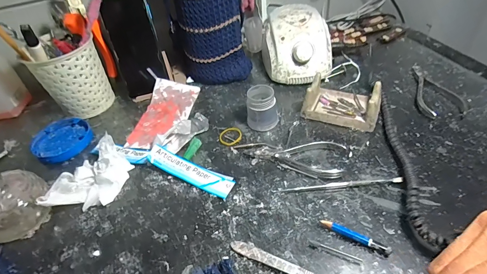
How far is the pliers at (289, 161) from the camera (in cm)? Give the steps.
Edges: (233, 148), (348, 148)
Real size across the line of sight ≈ 14.4 cm
Apparent size = 348 − 233 = 115 px
Focal length ≈ 290 px
Distance = focal length × real size / apparent size = 290 × 14.4 / 115 = 36.3 cm
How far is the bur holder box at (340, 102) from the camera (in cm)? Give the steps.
Edges: (306, 91), (380, 108)
Real size across the line of sight ≈ 10.7 cm
Apparent size = √((380 − 306)² + (108 − 91)²) = 76 px
Distance = focal length × real size / apparent size = 290 × 10.7 / 76 = 40.8 cm
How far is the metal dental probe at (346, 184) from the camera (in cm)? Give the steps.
Edges: (272, 191), (403, 179)
Real size across the line of sight ≈ 14.7 cm
Apparent size = √((403 − 272)² + (191 − 179)²) = 132 px
Distance = focal length × real size / apparent size = 290 × 14.7 / 132 = 32.3 cm
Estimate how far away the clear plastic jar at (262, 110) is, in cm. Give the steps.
Edges: (262, 84), (262, 131)
Real size across the line of sight ≈ 6.6 cm
Apparent size = 131 − 84 = 47 px
Distance = focal length × real size / apparent size = 290 × 6.6 / 47 = 40.7 cm
